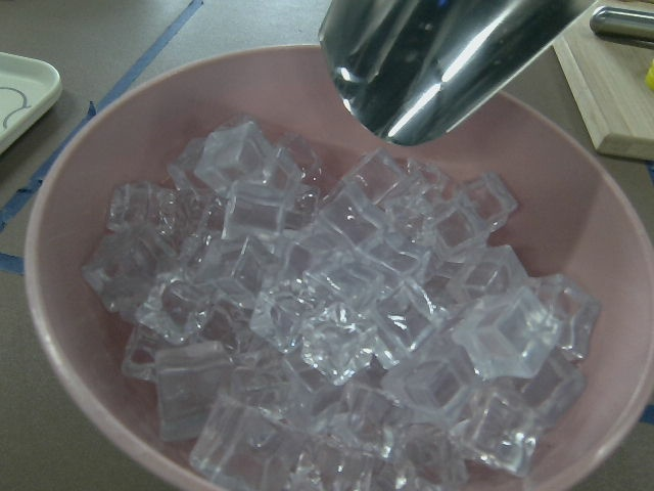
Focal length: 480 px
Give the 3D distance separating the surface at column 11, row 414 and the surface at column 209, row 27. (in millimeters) Approximately 350 mm
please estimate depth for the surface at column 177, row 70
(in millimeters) Approximately 203 mm
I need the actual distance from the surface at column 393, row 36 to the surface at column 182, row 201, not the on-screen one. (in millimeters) Approximately 108 mm
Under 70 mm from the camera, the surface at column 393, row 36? No
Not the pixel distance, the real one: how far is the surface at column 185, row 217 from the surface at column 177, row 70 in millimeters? Approximately 63 mm
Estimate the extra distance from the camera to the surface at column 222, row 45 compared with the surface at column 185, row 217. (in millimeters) Approximately 202 mm
